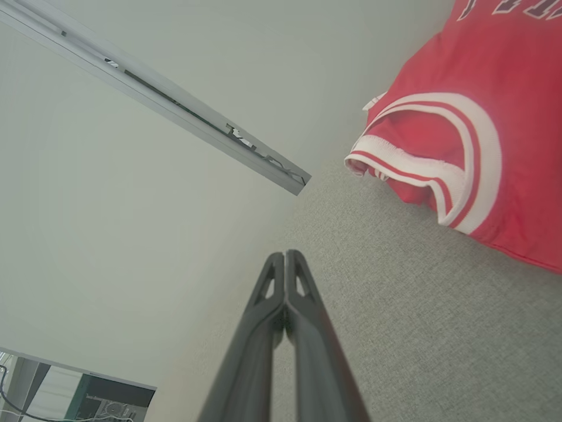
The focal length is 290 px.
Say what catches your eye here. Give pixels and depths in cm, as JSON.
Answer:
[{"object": "garment", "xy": [499, 146], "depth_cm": 15.4}]

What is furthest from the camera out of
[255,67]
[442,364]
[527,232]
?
[255,67]

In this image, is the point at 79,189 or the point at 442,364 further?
the point at 79,189

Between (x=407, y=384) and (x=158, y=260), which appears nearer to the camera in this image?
(x=407, y=384)

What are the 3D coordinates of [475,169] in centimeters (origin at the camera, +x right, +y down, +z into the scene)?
(10.4, -2.3, 15.5)

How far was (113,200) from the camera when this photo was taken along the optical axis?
765 mm

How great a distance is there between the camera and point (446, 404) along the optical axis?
155 mm

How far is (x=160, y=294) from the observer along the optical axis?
0.905m

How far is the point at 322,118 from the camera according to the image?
734 mm

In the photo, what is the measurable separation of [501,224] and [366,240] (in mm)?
131

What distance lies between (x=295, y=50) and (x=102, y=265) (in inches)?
30.88

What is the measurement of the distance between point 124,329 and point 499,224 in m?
1.105

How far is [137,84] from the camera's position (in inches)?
26.36

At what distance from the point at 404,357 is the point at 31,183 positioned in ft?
2.997

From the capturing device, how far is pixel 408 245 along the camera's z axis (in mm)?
228

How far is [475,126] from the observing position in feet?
0.545

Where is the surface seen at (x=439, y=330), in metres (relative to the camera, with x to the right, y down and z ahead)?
(0.101, 0.077, 0.177)

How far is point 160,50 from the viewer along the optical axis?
64.1 cm
